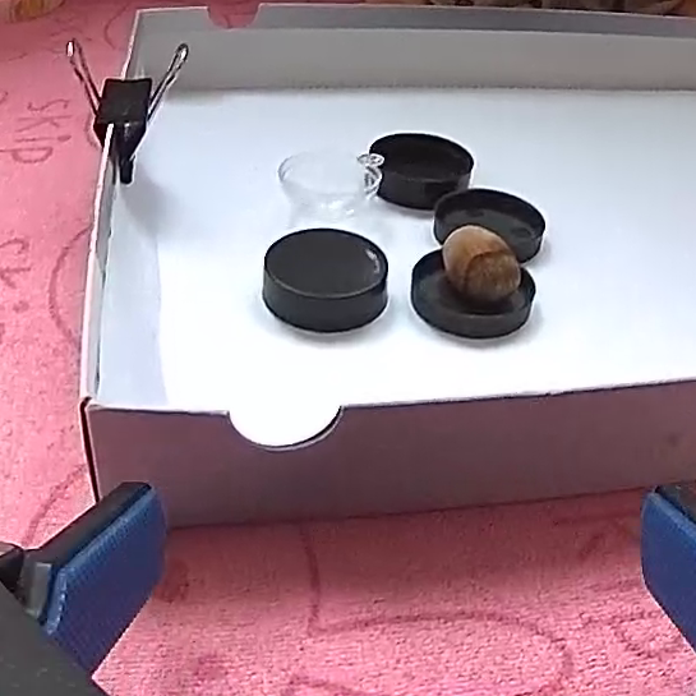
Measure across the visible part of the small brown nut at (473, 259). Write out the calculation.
Actual span ≈ 2.3 cm
Opposite edges: (450, 236), (510, 296)
Span in pixels = √((510 - 450)² + (296 - 236)²) = 85 px
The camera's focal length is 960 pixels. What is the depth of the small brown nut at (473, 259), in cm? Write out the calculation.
Depth = focal length · actual span / span in pixels = 960 · 2.3 / 85 = 26.0 cm
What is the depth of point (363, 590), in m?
0.18
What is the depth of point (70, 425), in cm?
21.0
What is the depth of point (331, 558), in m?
0.19
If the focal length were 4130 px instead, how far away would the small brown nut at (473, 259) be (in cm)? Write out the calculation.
Depth = focal length · actual span / span in pixels = 4130 · 2.3 / 85 = 111.8 cm
